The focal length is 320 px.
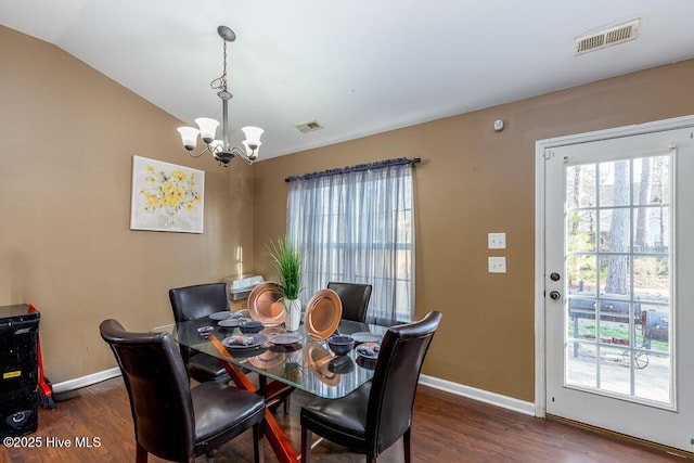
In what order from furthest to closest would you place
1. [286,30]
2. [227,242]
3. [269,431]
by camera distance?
1. [227,242]
2. [286,30]
3. [269,431]

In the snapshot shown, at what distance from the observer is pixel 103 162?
10.1ft

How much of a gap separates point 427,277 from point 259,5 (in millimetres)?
2479

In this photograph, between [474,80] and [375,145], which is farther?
[375,145]

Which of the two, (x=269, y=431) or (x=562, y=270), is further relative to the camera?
(x=562, y=270)

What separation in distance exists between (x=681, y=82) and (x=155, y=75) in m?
4.04

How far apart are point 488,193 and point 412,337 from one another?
5.83 feet

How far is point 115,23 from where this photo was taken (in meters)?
2.42

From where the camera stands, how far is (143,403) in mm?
1427

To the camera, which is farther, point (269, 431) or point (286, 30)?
point (286, 30)

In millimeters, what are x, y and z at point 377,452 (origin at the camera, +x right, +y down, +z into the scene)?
(140, 1000, 1455)

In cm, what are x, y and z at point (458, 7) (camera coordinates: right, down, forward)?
(66, -132, 190)

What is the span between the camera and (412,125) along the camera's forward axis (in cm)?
312

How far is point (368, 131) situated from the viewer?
3.38 meters

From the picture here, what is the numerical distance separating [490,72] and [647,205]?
1396mm

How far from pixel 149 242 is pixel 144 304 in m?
0.65

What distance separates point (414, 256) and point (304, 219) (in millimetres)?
1469

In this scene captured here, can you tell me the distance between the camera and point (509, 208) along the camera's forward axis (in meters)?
2.60

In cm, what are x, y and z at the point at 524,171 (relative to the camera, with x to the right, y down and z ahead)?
(140, -47, 254)

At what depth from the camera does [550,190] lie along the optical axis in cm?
245

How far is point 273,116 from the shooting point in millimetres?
3359

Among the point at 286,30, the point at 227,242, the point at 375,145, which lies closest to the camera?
the point at 286,30

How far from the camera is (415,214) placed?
3.07 m
